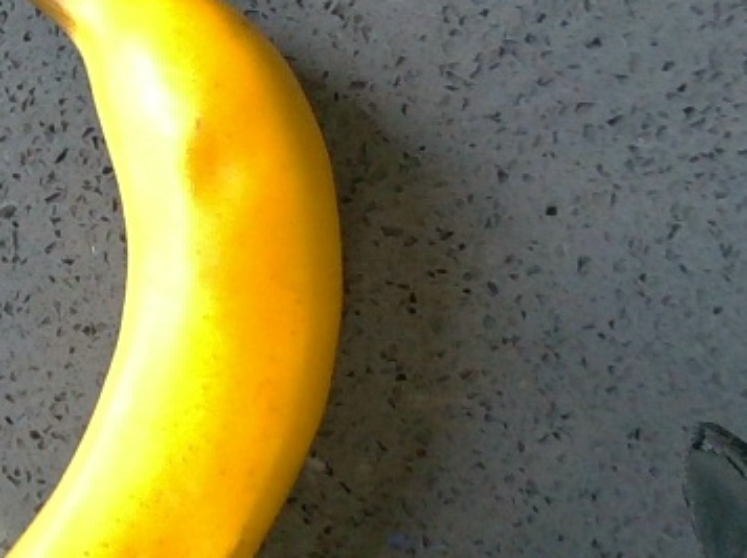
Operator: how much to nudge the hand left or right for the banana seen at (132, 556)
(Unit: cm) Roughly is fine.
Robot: It's 3 centimetres left.
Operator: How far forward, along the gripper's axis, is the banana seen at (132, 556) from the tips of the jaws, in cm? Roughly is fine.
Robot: Roughly 2 centimetres.
